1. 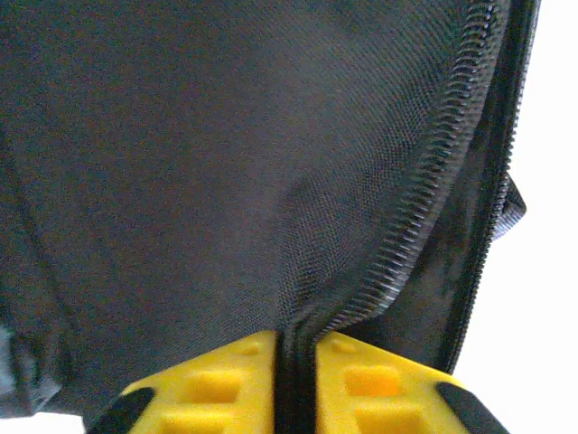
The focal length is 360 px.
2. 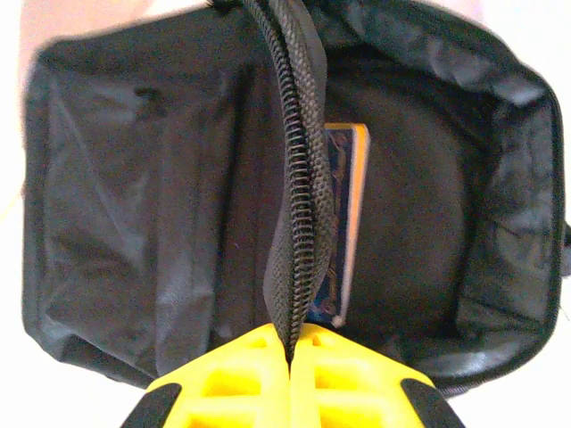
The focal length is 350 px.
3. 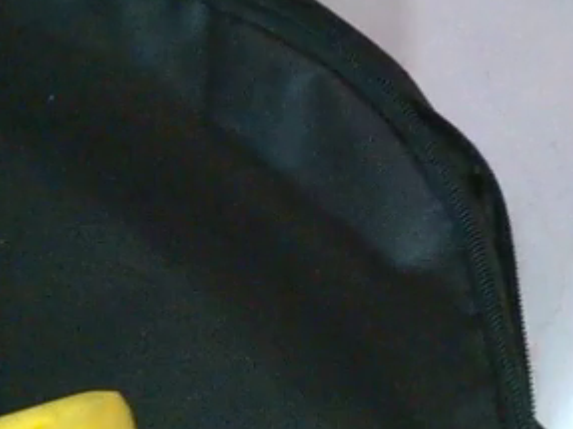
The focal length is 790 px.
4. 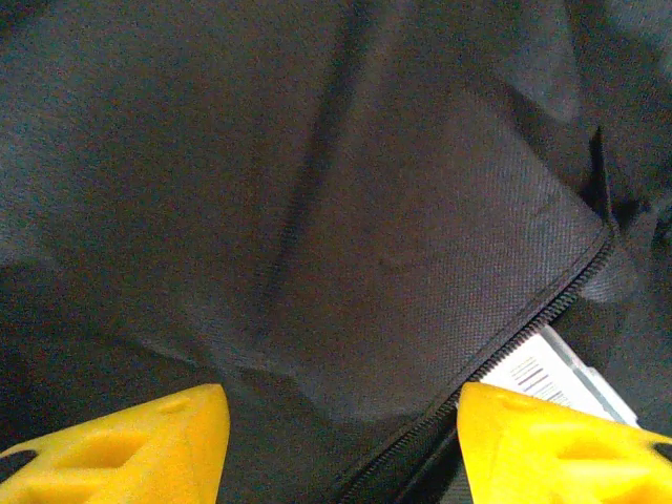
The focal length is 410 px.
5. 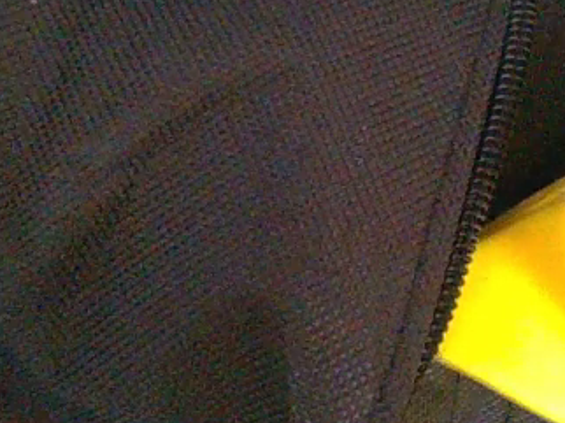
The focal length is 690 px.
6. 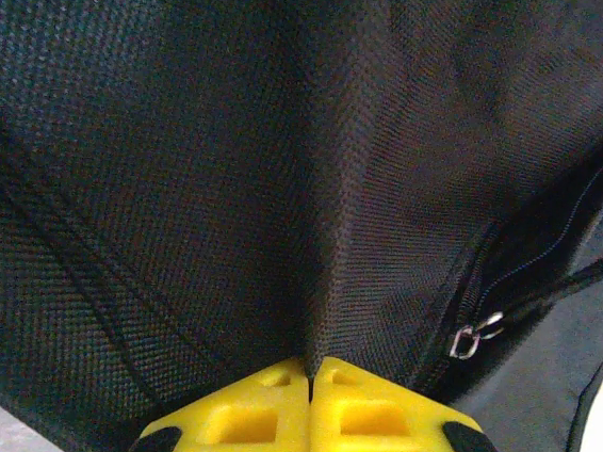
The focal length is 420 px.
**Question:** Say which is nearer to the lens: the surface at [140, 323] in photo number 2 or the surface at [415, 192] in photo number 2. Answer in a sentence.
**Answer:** The surface at [415, 192] in photo number 2 is the nearer one.

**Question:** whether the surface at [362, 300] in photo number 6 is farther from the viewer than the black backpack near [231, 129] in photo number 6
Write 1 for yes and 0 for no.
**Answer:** 1

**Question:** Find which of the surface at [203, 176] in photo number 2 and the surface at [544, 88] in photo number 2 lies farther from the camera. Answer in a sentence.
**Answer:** The surface at [203, 176] in photo number 2 lies farther out.

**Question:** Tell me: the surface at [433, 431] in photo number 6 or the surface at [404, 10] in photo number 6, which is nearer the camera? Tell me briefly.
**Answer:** Going with the surface at [433, 431] in photo number 6.

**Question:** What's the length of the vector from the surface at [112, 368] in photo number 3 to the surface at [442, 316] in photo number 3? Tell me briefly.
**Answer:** Close to 91 millimetres.

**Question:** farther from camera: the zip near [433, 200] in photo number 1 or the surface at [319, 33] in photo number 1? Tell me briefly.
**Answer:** the surface at [319, 33] in photo number 1

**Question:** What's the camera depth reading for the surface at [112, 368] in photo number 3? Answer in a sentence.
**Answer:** It's 224 millimetres away.

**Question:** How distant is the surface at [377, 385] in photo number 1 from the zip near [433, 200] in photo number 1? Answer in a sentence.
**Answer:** I get 40 millimetres.

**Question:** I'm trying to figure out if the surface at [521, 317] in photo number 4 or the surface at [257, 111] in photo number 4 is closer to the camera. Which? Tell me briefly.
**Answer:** The surface at [257, 111] in photo number 4, it seems.

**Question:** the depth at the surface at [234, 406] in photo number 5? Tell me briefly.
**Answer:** Approximately 99 millimetres.

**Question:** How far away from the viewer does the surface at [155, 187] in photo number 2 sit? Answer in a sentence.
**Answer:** The camera is 270 millimetres from the surface at [155, 187] in photo number 2.

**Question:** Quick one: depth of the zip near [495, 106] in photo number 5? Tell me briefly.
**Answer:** Maybe 102 millimetres.

